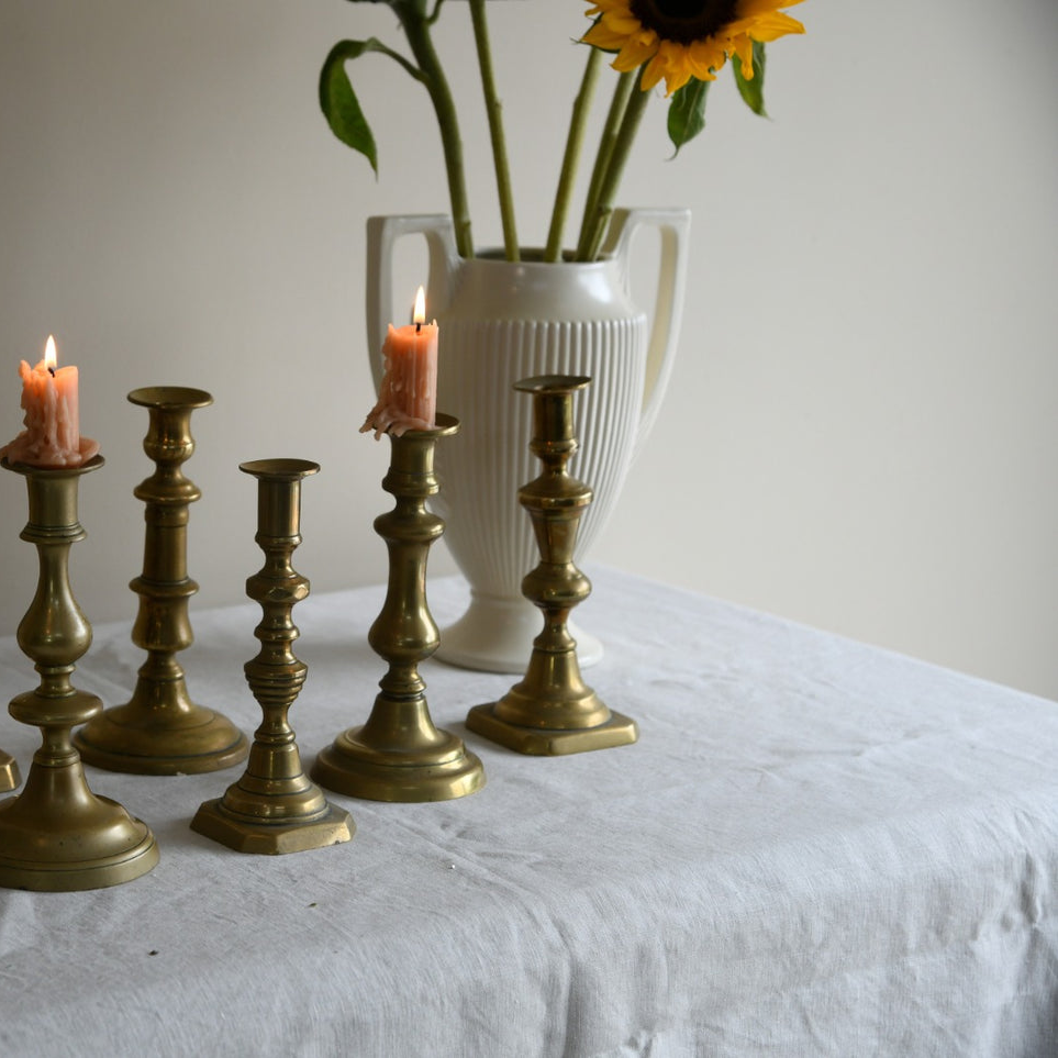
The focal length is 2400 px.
The estimated depth of the lit candle at [408, 377] from the camera is 1.12 m.
The white ceramic vase measures 0.16 m across.
Lengthwise, the lit candle at [408, 377] comes in at around 0.07 m.
The estimate for the length of the white ceramic vase is 0.27 m.
